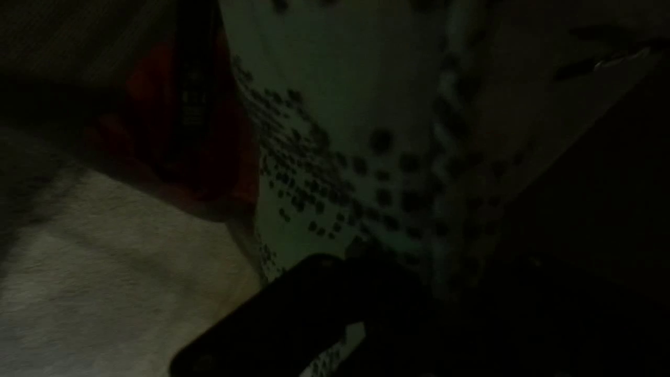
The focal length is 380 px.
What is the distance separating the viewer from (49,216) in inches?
41.05

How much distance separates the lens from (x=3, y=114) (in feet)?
1.778

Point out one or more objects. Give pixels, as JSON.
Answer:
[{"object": "speckled pillow", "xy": [341, 115]}]

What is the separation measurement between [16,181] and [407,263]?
1179 millimetres

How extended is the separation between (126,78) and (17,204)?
683mm

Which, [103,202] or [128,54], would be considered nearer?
[128,54]

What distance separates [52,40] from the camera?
1.681 feet

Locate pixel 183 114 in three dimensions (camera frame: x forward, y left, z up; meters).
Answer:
(0.618, 0.246, 0.122)

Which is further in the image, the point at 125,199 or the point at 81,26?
the point at 125,199

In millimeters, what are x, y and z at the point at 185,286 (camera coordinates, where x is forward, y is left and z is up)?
(1420, 562, -354)

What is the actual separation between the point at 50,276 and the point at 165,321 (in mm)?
454

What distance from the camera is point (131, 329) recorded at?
1404mm

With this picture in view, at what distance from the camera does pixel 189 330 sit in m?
1.559

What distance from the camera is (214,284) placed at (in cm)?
148.7

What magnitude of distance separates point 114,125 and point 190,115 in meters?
0.110

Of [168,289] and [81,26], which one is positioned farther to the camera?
[168,289]

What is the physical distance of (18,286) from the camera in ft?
3.630

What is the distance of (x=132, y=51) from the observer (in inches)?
22.18
